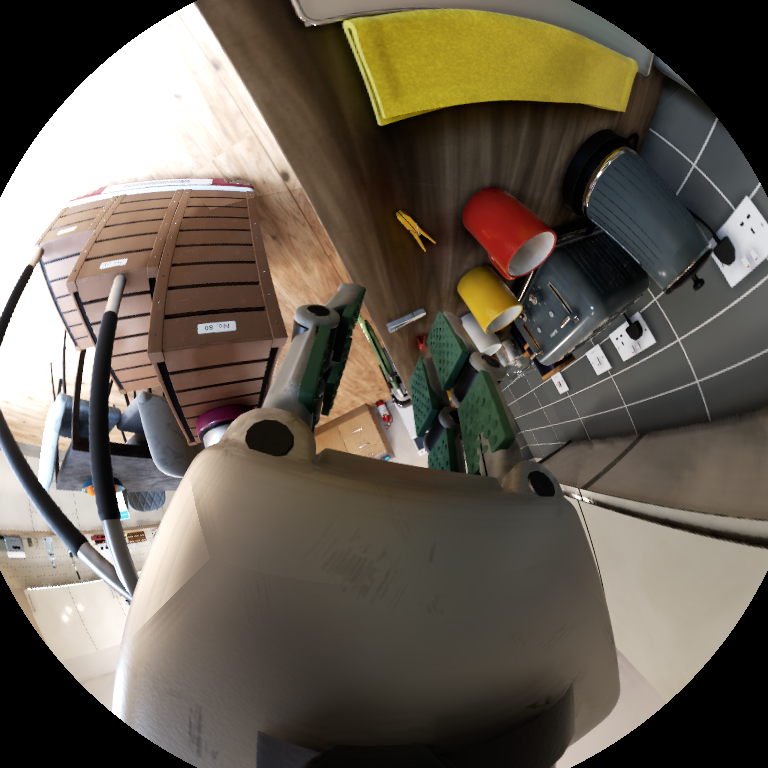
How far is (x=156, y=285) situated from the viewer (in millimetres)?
332

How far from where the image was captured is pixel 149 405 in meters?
0.89

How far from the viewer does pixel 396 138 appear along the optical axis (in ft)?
0.48

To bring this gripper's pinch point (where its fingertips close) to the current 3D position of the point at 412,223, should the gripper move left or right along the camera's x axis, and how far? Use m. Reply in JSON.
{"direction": "right", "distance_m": 0.028}

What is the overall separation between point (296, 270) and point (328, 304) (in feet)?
4.66

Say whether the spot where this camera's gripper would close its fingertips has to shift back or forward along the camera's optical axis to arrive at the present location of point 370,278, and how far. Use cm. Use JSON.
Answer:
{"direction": "forward", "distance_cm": 18.3}

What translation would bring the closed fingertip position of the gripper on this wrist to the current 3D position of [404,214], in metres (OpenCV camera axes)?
(0.018, -0.158, 0.094)

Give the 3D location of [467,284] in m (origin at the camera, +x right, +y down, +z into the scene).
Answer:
(0.136, -0.162, 0.382)

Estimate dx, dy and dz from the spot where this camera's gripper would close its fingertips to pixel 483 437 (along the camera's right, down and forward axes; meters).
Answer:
(0.026, 0.031, -0.058)

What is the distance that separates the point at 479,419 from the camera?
77mm

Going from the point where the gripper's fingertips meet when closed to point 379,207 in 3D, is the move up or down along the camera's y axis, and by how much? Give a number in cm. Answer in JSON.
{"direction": "up", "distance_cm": 16.0}

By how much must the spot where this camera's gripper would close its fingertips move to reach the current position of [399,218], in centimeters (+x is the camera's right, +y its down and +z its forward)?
(1.3, -15.7, 10.1)

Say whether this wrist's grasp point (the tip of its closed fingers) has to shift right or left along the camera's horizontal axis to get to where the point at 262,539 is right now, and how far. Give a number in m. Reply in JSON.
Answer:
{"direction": "left", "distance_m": 0.017}

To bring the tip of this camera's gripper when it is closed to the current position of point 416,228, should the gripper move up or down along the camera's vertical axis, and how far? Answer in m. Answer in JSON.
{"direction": "up", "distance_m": 0.157}

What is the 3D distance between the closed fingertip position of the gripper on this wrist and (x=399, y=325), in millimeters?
327

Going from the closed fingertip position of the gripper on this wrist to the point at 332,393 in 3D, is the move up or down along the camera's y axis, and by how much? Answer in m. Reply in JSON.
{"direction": "down", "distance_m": 0.019}

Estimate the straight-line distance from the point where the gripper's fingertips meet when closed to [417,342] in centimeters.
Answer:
44.5

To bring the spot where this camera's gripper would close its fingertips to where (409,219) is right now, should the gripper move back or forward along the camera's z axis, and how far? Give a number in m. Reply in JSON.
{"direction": "forward", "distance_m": 0.103}
